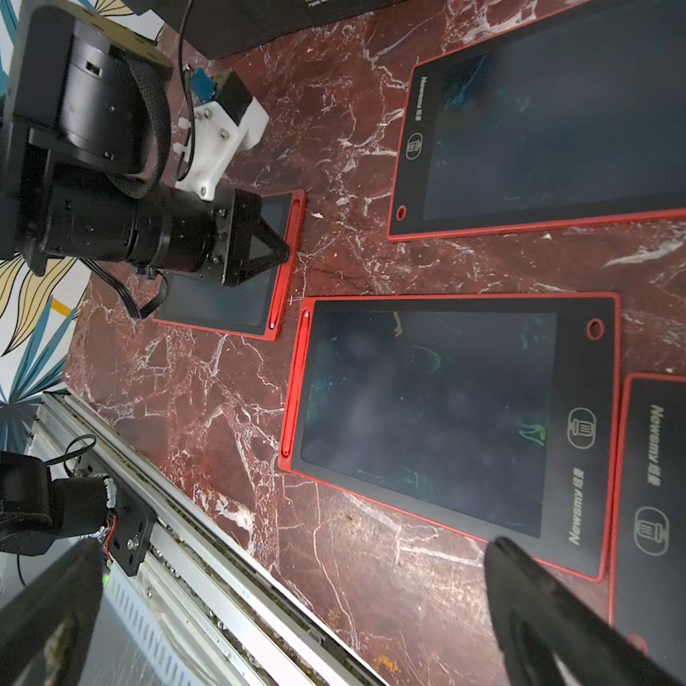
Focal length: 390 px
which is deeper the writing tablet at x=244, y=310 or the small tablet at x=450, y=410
That's the writing tablet.

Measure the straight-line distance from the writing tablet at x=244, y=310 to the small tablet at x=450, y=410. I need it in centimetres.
About 22.3 centimetres apart.

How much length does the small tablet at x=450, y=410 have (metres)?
Probably 0.222 metres.

